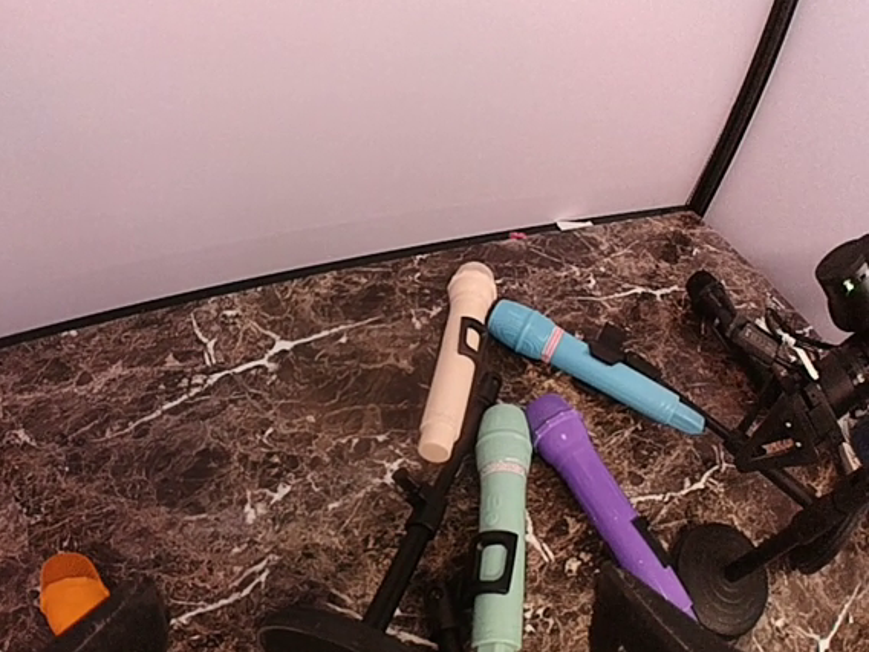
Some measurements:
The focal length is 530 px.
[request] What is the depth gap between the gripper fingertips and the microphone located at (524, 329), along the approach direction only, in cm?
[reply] About 37.9 cm, forward only.
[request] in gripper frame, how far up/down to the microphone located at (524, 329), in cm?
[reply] The gripper should go 10.5 cm down.
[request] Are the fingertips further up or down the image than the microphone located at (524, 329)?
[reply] The fingertips are further down in the image.
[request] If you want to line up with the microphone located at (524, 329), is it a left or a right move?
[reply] Should be right.
